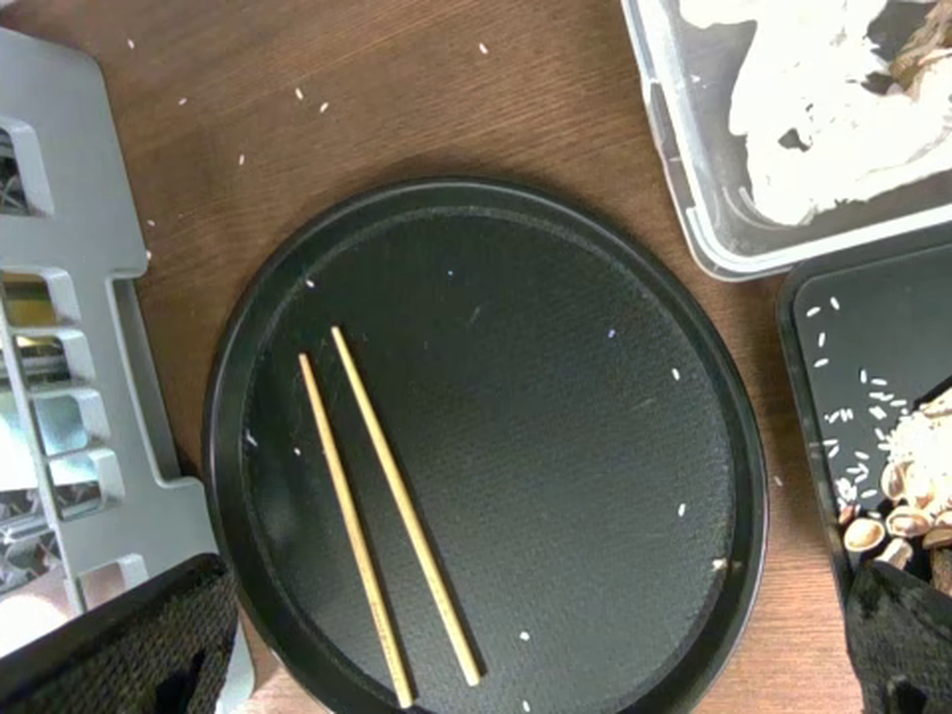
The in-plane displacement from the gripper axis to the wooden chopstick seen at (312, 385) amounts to 15.0 cm to the left and 12.2 cm down.
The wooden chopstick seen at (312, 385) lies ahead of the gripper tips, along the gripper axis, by 30.2 cm.
